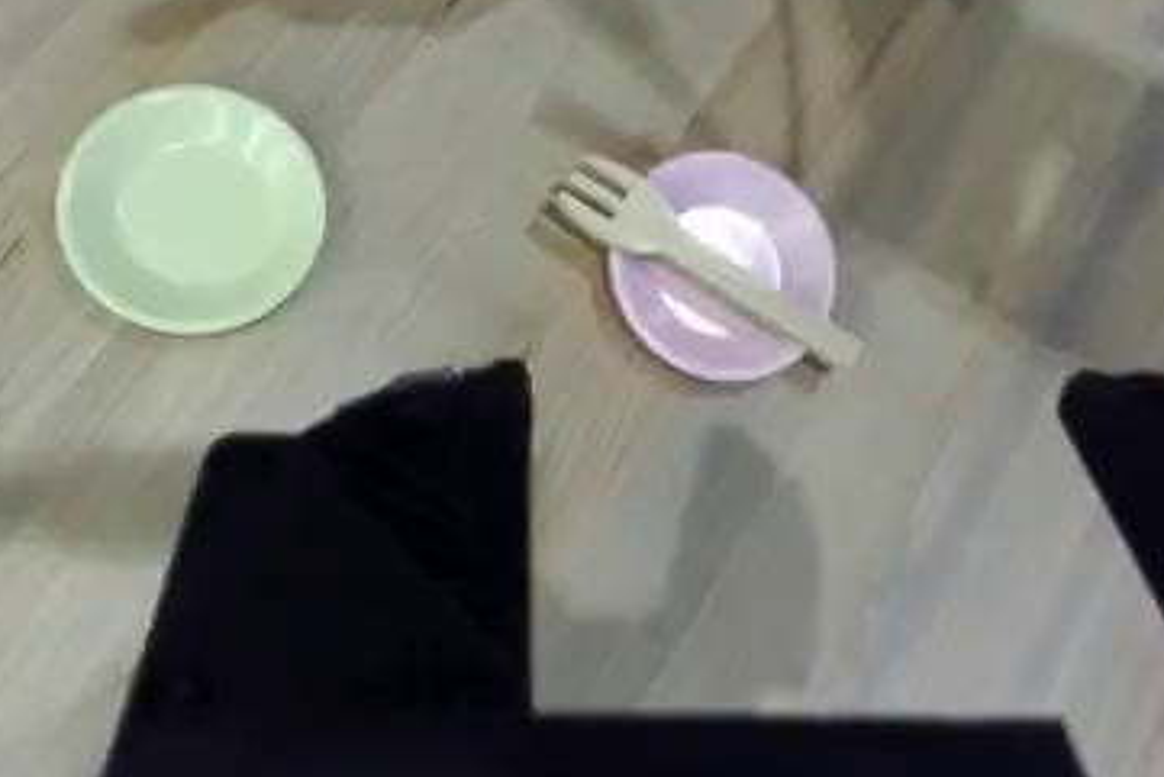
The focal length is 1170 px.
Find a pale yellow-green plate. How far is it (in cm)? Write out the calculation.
Position in the image: (191, 188)
Edges: (59, 211), (324, 211)
Span in pixels = 324 - 59 = 265 px
Physical span ~ 7.8 cm
Distance = focal length * physical span / span in pixels = 1170 * 7.8 / 265 = 34.4 cm
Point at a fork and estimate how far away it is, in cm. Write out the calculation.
Position in the image: (614, 207)
Edges: (564, 180), (859, 338)
Span in pixels = sqrt((859 - 564)**2 + (338 - 180)**2) = 335 px
Physical span ~ 11.8 cm
Distance = focal length * physical span / span in pixels = 1170 * 11.8 / 335 = 41.2 cm
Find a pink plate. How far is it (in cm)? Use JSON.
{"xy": [743, 207], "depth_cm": 40.0}
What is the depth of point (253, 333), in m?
0.365
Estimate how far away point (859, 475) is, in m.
0.396
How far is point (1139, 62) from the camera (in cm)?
45.9
